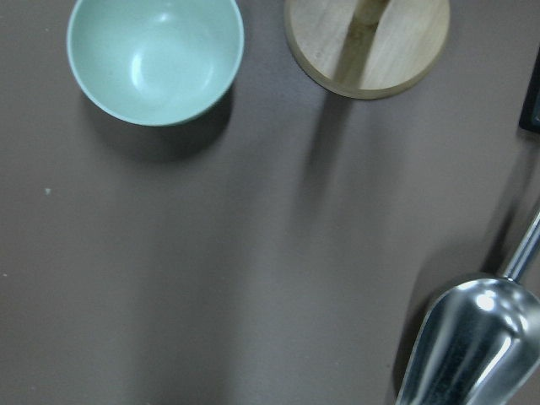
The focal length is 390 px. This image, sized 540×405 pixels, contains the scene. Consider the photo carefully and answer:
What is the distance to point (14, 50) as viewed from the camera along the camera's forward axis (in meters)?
0.352

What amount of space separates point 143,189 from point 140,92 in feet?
0.279

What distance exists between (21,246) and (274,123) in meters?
0.250

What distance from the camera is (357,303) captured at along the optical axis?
1.135 ft

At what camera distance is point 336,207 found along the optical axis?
35.0cm

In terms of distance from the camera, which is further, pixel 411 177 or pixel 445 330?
pixel 411 177

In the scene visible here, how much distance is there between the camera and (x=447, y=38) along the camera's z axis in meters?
0.359

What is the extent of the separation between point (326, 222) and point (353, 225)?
2.4 centimetres

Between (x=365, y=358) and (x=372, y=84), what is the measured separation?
242mm

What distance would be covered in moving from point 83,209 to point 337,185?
0.746ft

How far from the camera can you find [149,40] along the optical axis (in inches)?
13.59

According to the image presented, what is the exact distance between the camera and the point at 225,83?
0.297m

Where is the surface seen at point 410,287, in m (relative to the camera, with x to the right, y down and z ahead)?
(0.124, 0.077, 0.347)

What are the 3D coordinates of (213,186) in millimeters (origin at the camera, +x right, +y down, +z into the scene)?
(-52, -13, 349)

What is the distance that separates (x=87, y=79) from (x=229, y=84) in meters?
0.112

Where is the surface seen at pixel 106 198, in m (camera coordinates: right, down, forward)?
(-0.146, -0.002, 0.347)

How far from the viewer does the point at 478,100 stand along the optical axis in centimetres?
35.6

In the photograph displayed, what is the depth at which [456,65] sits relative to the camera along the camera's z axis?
358 millimetres

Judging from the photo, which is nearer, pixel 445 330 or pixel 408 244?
pixel 445 330

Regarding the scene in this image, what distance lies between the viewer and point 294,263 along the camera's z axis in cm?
34.7
